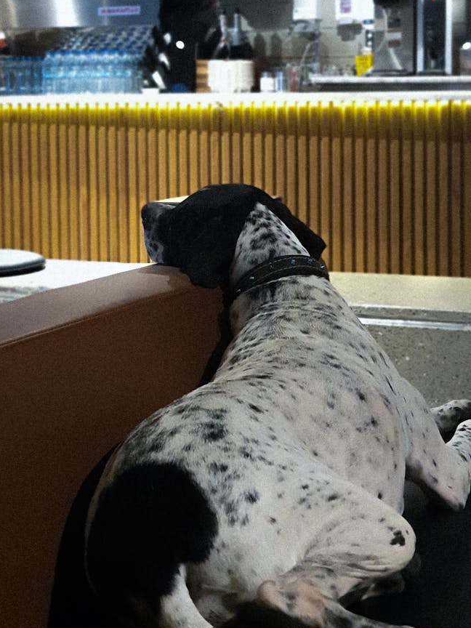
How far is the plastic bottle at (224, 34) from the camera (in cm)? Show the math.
Edge pixels: (221, 12), (221, 60)
Actual size ≈ 31.1 cm
Size in pixels = 60 - 12 = 48 px
Focal length ≈ 1070 px
Distance from the camera = focal length · actual size / size in pixels = 1070 · 31.1 / 48 = 693.3 cm
